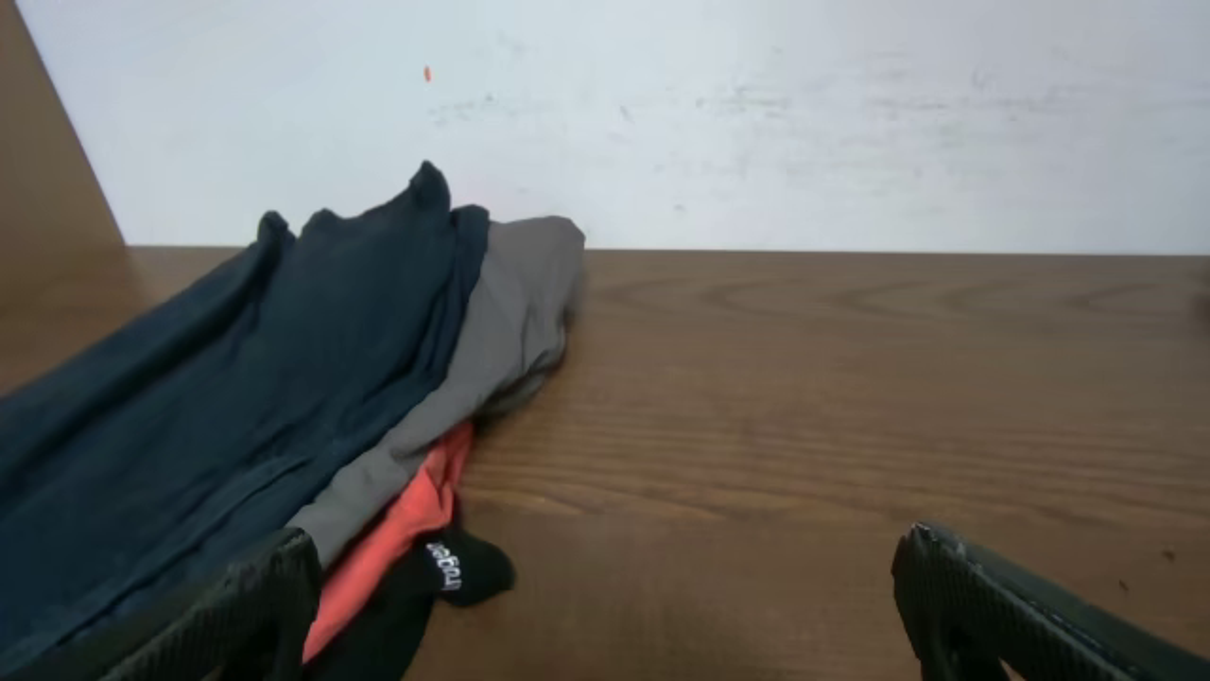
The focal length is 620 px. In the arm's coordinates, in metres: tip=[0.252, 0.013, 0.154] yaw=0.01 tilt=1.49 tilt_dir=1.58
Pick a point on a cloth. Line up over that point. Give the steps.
Cloth: pixel (522, 299)
Where the gripper would land: below the image
Gap right in the image ≈ -0.061 m
Gap up in the image ≈ 0.320 m
Image right, in the arm's axes = (cos(yaw), sin(yaw)) = (cos(0.01), sin(0.01)) = (1.000, 0.010)
Image up, in the arm's axes = (-sin(yaw), cos(yaw)) = (-0.010, 1.000)
Move = gap right * image right + gap up * image up = -0.061 * (1.000, 0.010) + 0.320 * (-0.010, 1.000) = (-0.064, 0.319) m
New position = tip + move = (0.252, 0.013) + (-0.064, 0.319) = (0.188, 0.332) m
Distance to move = sqrt((-0.064)^2 + 0.319^2) = 0.325 m
Already lined up (within 0.02 m)? 0.325 >= 0.02, so no
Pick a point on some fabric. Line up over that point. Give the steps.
Fabric: pixel (422, 509)
Where the gripper would land: below the image
Gap right in the image ≈ -0.083 m
Gap up in the image ≈ 0.134 m
Image right, in the arm's axes = (cos(yaw), sin(yaw)) = (cos(0.01), sin(0.01)) = (1.000, 0.010)
Image up, in the arm's axes = (-sin(yaw), cos(yaw)) = (-0.010, 1.000)
Move = gap right * image right + gap up * image up = -0.083 * (1.000, 0.010) + 0.134 * (-0.010, 1.000) = (-0.084, 0.133) m
New position = tip + move = (0.252, 0.013) + (-0.084, 0.133) = (0.168, 0.146) m
Distance to move = sqrt((-0.084)^2 + 0.133^2) = 0.157 m
Already lined up (within 0.02 m)? 0.157 >= 0.02, so no
